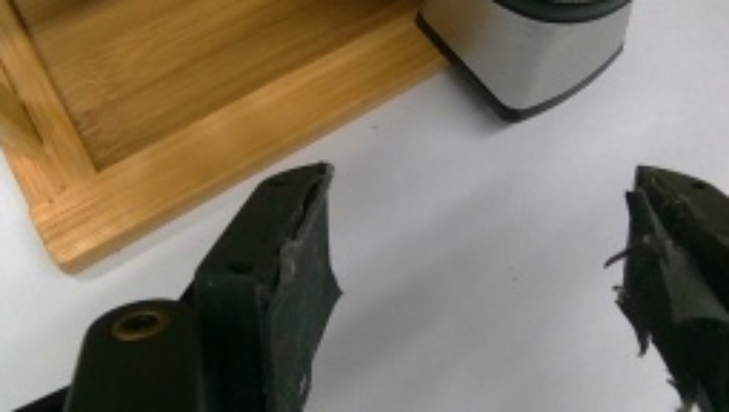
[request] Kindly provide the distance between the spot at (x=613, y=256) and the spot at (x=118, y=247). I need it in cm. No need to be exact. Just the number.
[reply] 14
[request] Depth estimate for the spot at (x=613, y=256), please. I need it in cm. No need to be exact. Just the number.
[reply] 18
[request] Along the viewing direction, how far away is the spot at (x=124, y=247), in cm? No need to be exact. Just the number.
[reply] 19
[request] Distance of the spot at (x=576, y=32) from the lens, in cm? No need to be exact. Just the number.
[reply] 16
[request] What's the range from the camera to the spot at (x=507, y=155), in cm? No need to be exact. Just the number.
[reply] 19
